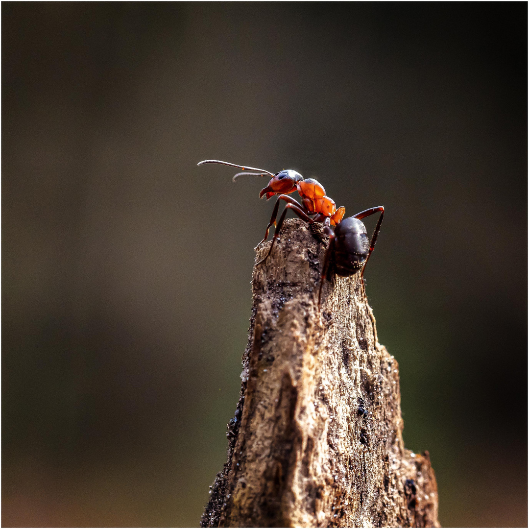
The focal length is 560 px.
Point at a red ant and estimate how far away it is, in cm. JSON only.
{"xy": [317, 210], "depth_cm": 3.9}
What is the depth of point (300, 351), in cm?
2.8
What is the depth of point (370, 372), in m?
0.034
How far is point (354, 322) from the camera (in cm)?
3.4
